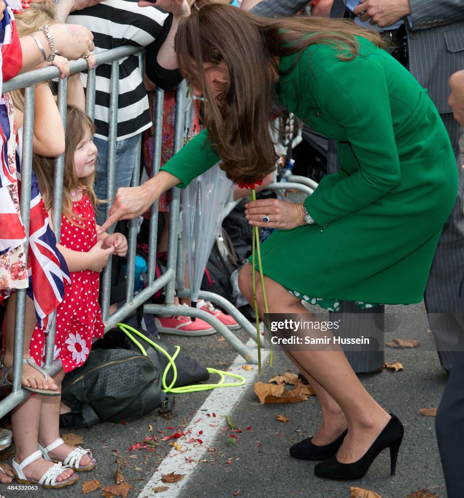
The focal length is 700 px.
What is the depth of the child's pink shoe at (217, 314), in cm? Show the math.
Edges: (198, 301), (239, 328)
Physical span across the line of sight ≈ 30.3 cm
Span in the image = √((239 - 198)² + (328 - 301)²) = 49 px
Depth = focal length · physical span / span in the image = 700 · 30.3 / 49 = 432.9 cm
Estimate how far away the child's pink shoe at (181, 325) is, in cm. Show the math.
Edges: (156, 325), (215, 330)
Physical span across the line of sight ≈ 35.0 cm
Span in the image = √((215 - 156)² + (330 - 325)²) = 59 px
Depth = focal length · physical span / span in the image = 700 · 35.0 / 59 = 415.3 cm
